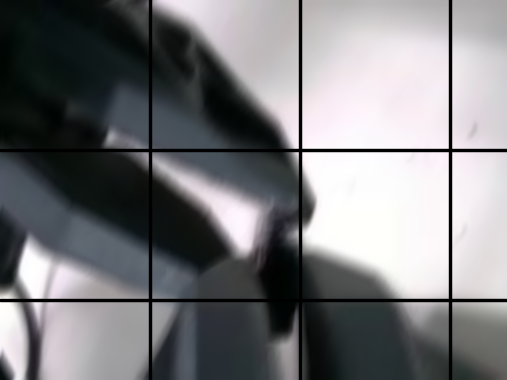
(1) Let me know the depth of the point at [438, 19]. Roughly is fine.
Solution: I'd estimate 24 centimeters.
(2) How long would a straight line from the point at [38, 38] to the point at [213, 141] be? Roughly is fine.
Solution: About 4 centimeters apart.
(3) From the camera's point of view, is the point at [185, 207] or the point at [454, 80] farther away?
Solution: The point at [454, 80] is further.
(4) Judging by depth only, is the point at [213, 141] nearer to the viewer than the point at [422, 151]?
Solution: yes
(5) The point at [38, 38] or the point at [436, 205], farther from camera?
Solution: The point at [436, 205] is the more distant one.
